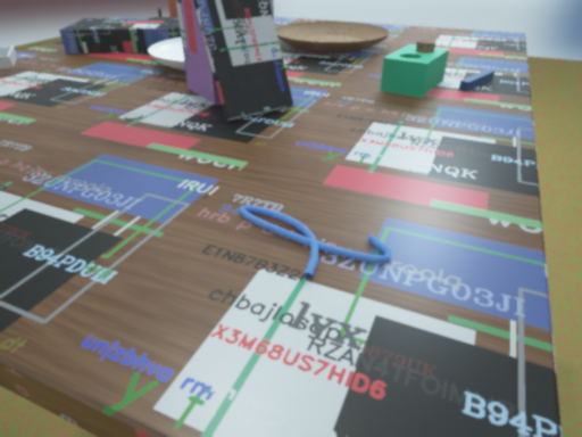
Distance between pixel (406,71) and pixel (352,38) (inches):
12.5
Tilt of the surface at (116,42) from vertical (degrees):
0
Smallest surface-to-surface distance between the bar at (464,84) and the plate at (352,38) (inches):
7.1
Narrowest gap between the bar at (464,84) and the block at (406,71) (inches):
1.1
